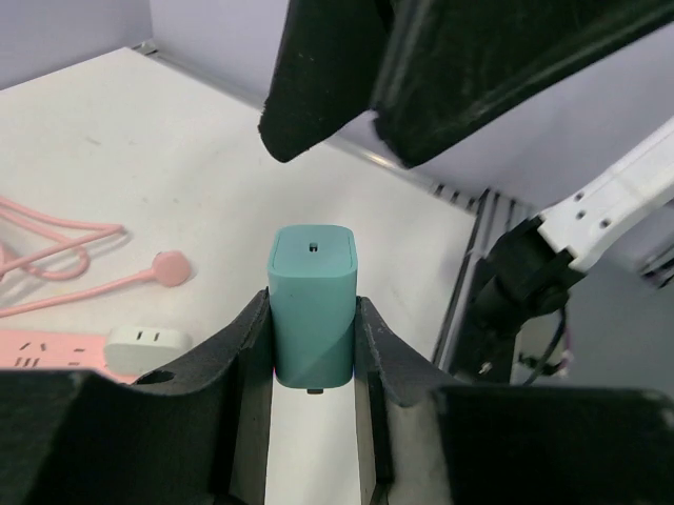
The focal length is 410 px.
From the look of it, pixel (589,77) is 0.559 meters from the camera.
Of pixel (171,39) and pixel (98,241), the one farther from the camera is pixel (171,39).
Pixel (362,184) sits 0.651 meters from the camera.
The direct distance between pixel (434,314) and pixel (133,246) works out to 0.367 meters.
From the look of it, pixel (451,43) is 0.068 meters from the camera.
The range from the camera to pixel (133,246) is 0.468 meters.
distance from pixel (362,184) to pixel (98,241) is roughly 0.376 meters
The z-distance from the camera to pixel (434,314) is 0.515 meters.
